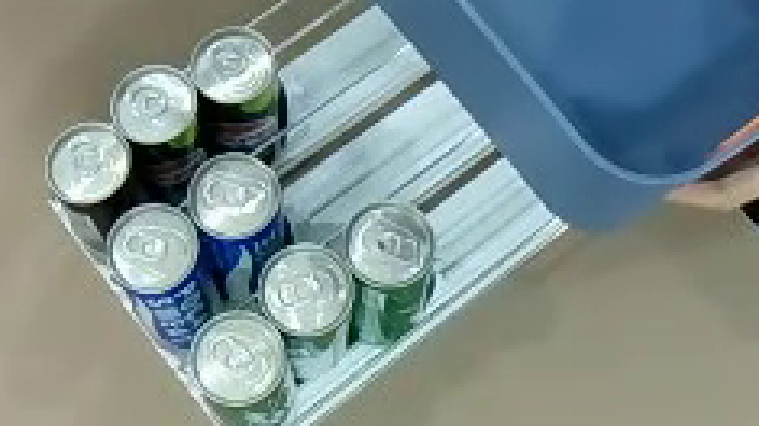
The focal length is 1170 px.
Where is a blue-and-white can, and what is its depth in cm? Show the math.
Position in the image: (156, 256)
Edge pixels: (129, 298), (198, 256)
Size in pixels = sqrt((198 - 129)^2 + (298 - 256)^2) = 81 px
Real size: about 4.5 cm
Depth = focal length * real size / size in pixels = 1170 * 4.5 / 81 = 65.0 cm
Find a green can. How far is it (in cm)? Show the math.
Position in the image: (234, 356)
Edge pixels: (205, 399), (286, 358)
Size in pixels = sqrt((286 - 205)^2 + (399 - 358)^2) = 91 px
Real size: about 4.8 cm
Depth = focal length * real size / size in pixels = 1170 * 4.8 / 91 = 61.7 cm
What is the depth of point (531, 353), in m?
0.77
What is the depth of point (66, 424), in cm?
72.7
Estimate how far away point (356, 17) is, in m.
0.83
